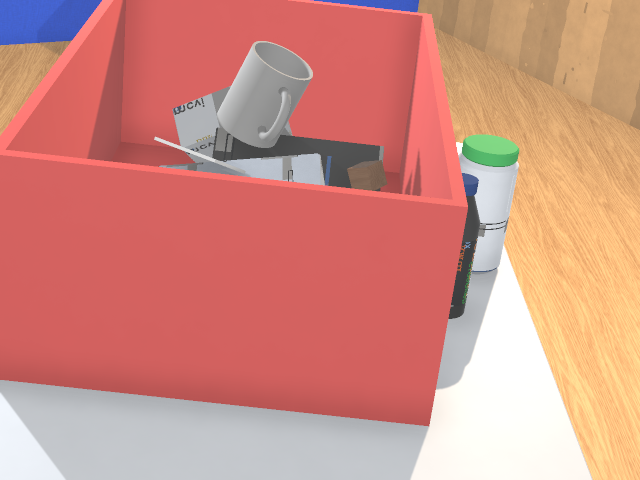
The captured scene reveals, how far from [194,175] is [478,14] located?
438.5 centimetres

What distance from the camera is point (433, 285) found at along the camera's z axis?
103.8 cm

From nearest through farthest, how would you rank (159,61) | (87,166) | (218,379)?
(87,166) < (218,379) < (159,61)

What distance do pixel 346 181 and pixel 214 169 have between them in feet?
0.65

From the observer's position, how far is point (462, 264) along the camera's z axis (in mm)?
1259

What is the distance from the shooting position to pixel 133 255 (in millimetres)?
1035

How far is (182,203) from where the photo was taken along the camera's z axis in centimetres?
101.2

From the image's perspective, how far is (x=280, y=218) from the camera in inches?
39.98

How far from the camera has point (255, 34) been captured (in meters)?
1.55

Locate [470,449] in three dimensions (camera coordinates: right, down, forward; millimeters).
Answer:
(134, 186, 1076)

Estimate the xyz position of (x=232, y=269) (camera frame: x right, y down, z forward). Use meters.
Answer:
(-0.075, 0.025, 1.038)

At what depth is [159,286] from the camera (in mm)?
1048

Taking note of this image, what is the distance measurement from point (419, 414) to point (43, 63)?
364.7cm

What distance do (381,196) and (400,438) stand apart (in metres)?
0.23

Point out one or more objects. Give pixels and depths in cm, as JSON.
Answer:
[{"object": "mug", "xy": [264, 94], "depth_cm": 135.0}]

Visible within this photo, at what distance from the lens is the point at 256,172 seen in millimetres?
1275

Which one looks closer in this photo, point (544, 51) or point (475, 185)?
point (475, 185)

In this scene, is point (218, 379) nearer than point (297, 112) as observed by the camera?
Yes
